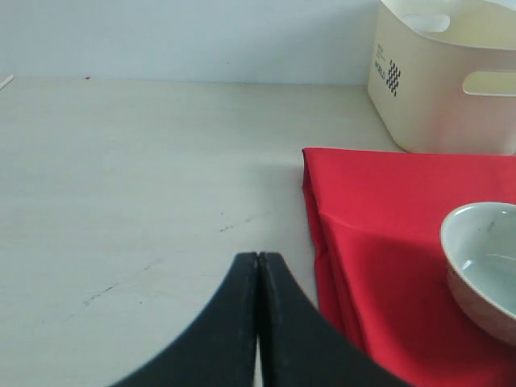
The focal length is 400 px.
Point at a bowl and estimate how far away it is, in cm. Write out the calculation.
Pixel: (484, 267)
Edge pixels: (478, 202), (478, 325)
Span in the image = 325 - 202 = 123 px
Real span ≈ 8.9 cm
Distance = focal length × real span / span in the image = 400 × 8.9 / 123 = 28.9 cm
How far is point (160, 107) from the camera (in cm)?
56.3
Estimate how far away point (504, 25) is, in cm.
53.0
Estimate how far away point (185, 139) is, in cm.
49.3
